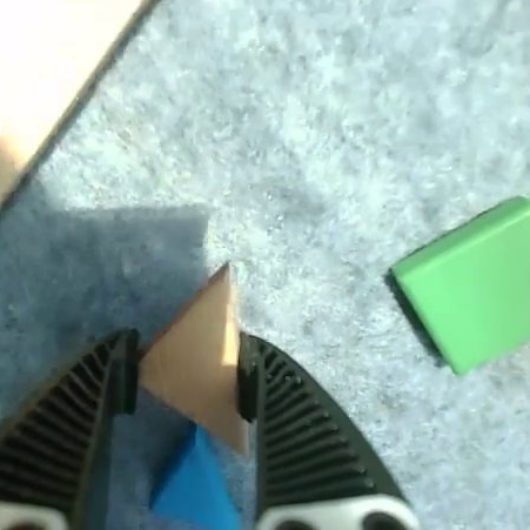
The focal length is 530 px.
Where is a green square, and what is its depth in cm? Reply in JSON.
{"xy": [483, 288], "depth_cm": 13.1}
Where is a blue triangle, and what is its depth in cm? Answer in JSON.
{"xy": [190, 494], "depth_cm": 16.6}
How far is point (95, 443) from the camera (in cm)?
8.9
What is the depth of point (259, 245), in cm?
13.9
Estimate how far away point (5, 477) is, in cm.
8.0
